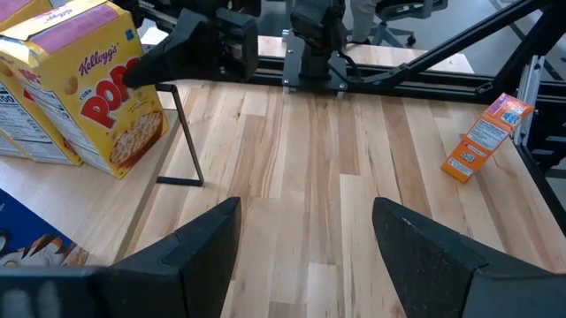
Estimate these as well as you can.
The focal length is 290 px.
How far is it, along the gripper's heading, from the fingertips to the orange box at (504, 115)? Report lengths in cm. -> 27.1 cm
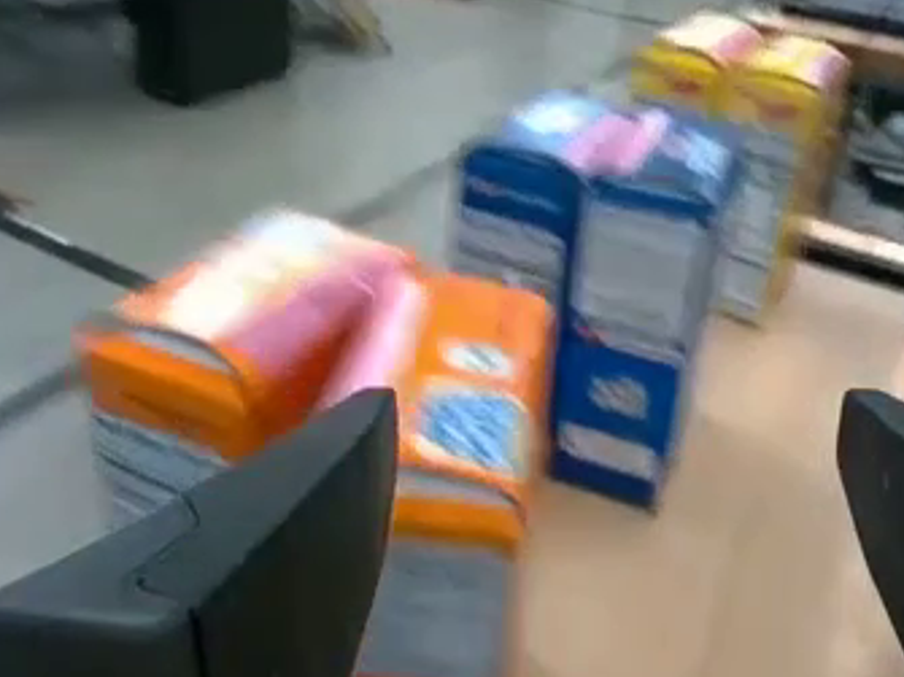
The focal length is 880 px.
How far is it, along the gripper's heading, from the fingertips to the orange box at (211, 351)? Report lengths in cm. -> 5.8 cm
